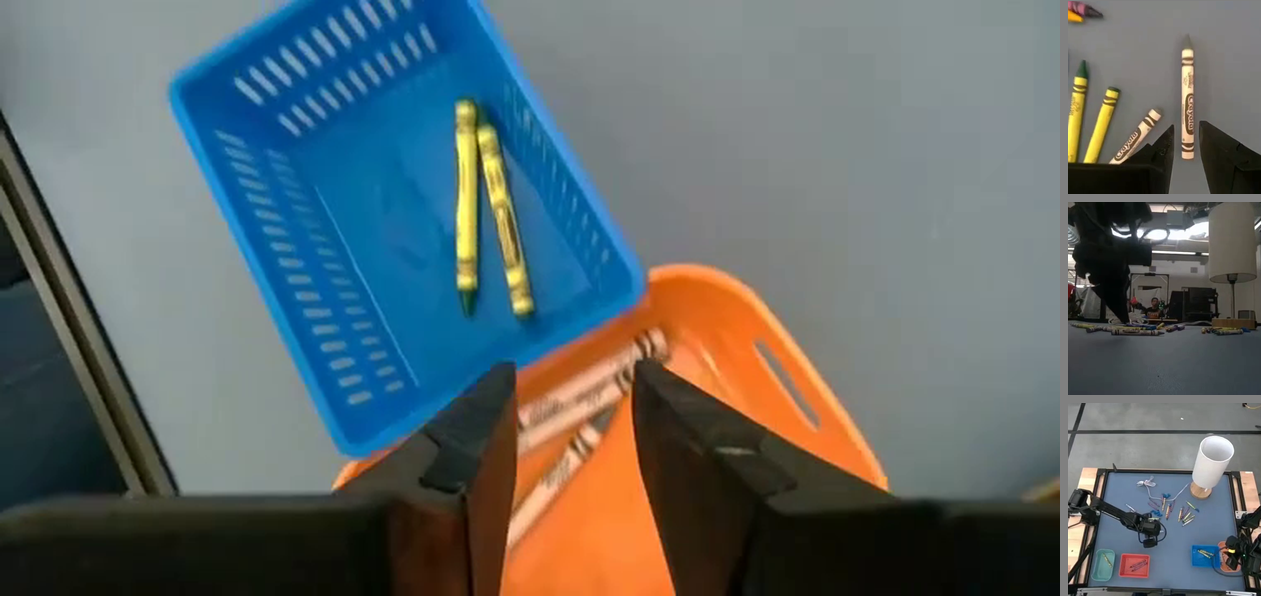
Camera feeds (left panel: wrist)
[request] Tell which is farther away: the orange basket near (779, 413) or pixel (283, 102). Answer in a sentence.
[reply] In this photo, of the orange basket near (779, 413) and pixel (283, 102), the more distant one is pixel (283, 102).
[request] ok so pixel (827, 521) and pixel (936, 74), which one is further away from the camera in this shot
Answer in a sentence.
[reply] Of pixel (827, 521) and pixel (936, 74), the camera is farther from pixel (936, 74).
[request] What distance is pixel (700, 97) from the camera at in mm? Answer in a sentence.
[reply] In camera coordinates, pixel (700, 97) has a depth of 221 millimetres.
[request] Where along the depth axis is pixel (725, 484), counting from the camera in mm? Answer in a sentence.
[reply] Relative to the camera, pixel (725, 484) sits at a depth of 70 millimetres.
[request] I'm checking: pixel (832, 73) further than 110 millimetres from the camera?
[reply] yes
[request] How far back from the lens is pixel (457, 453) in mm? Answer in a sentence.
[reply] From where the picture was taken, pixel (457, 453) is about 66 millimetres away.
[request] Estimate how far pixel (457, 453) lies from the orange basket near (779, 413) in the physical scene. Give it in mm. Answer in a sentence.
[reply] Pixel (457, 453) lies at a distance from the orange basket near (779, 413) of about 150 millimetres.
